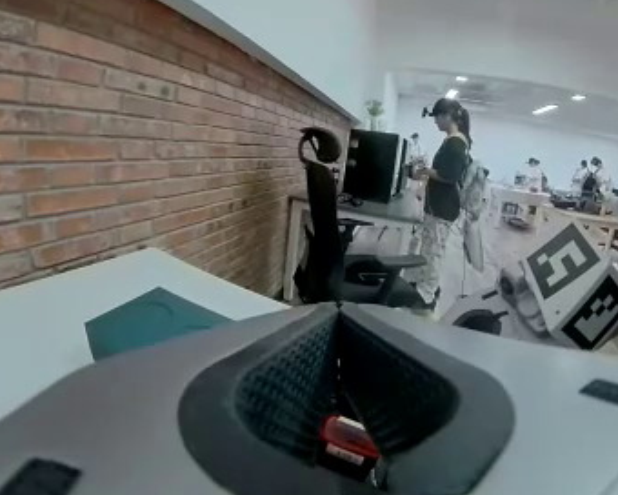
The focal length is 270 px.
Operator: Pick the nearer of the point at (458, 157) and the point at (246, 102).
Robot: The point at (246, 102).
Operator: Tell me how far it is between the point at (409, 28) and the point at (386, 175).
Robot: 205 centimetres.
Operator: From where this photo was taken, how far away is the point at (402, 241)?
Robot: 164 centimetres.
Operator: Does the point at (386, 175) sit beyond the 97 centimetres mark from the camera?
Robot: Yes.
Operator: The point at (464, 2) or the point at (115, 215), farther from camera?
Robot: The point at (464, 2).
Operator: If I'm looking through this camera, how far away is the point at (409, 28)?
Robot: 225 centimetres.
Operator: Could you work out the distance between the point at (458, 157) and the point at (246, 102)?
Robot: 159 centimetres.
